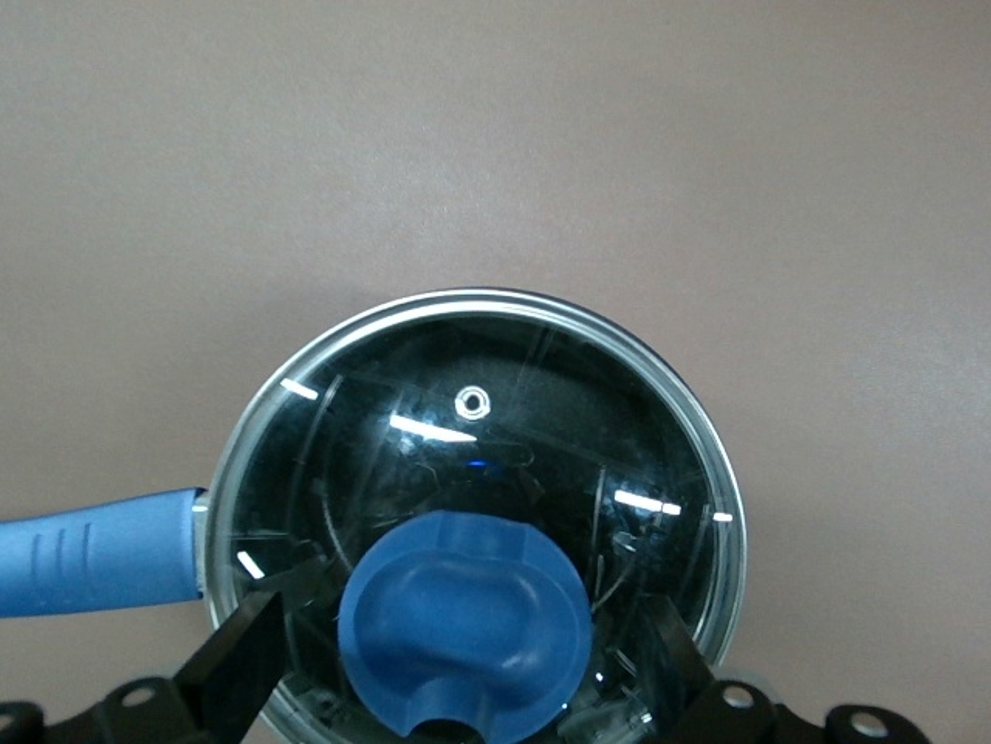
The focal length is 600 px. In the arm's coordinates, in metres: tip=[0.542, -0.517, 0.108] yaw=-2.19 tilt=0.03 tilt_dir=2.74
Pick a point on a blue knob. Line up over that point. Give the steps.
Blue knob: pixel (465, 625)
Going straight down, the gripper lands at: (462, 605)
Error right in the image ≈ 0.003 m
Error up in the image ≈ 0.007 m (as if seen from straight overhead; perspective puts the point's pixel below the landing spot)
Image right, in the arm's axes = (cos(yaw), sin(yaw)) = (cos(-2.19), sin(-2.19)) = (-0.580, -0.814)
Image up, in the arm's axes = (-sin(yaw), cos(yaw)) = (0.814, -0.580)
Move = error right × image right + error up × image up = 0.003 × (-0.580, -0.814) + 0.007 × (0.814, -0.580) = (0.004, -0.007) m
Target = tip + move = (0.542, -0.517) + (0.004, -0.007) = (0.546, -0.524) m
Length of the move = √(0.004² + (-0.007)²) = 0.008 m
Lined up already (within 0.02 m)? 0.008 < 0.02, so yes
